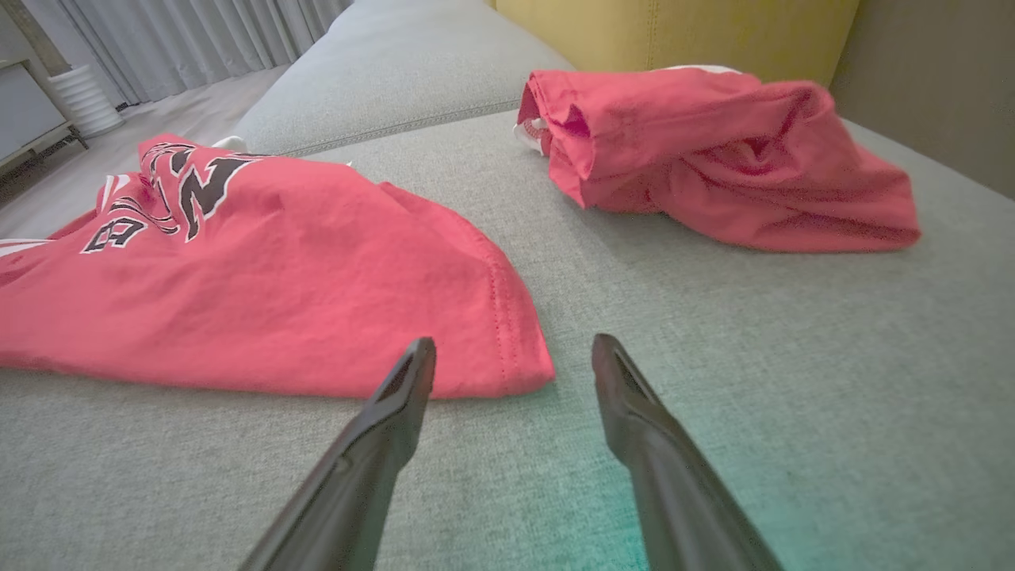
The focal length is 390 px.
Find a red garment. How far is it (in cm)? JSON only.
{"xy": [713, 150], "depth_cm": 15.0}
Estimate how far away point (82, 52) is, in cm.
250.0
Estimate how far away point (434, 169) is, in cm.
26.2
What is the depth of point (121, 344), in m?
0.152
